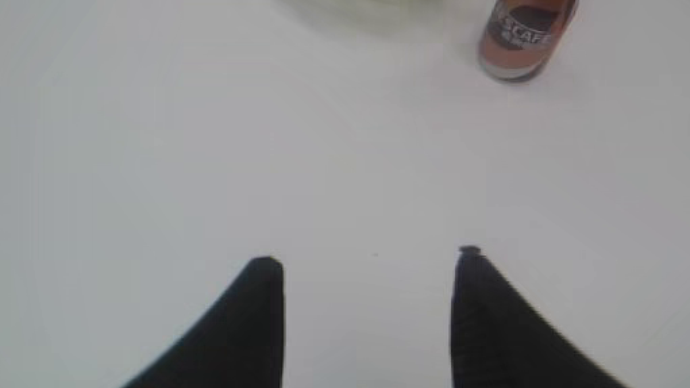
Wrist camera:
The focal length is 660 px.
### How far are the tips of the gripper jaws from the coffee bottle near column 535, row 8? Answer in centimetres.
approx. 38.6 centimetres

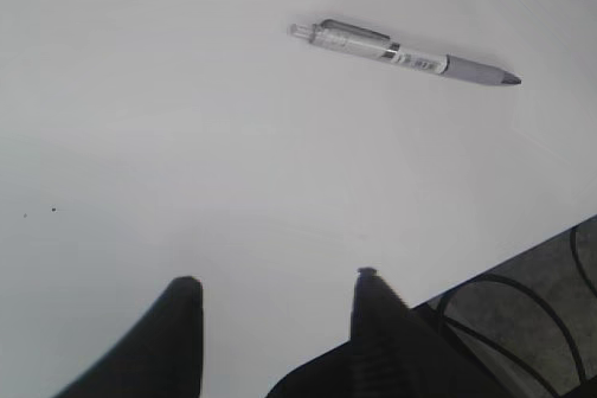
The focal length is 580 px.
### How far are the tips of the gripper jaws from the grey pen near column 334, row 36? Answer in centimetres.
approx. 22.4 centimetres

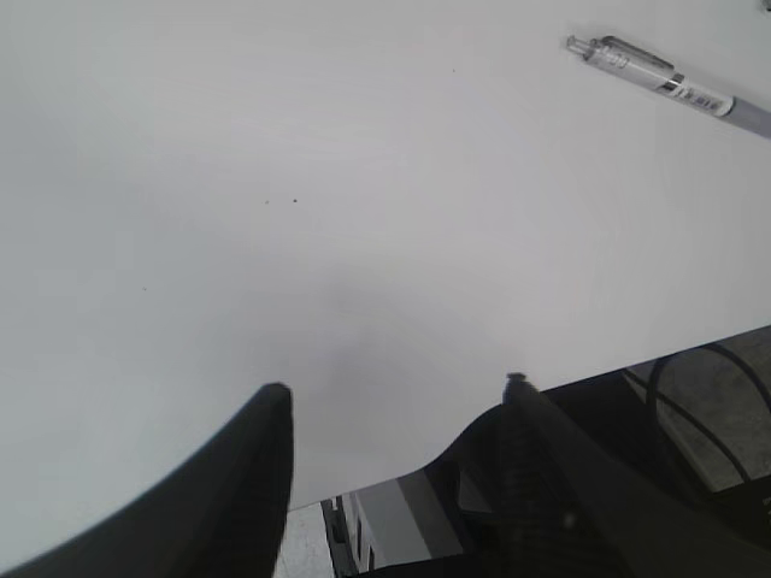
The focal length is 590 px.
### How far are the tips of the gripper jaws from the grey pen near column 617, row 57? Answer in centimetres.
approx. 24.8 centimetres

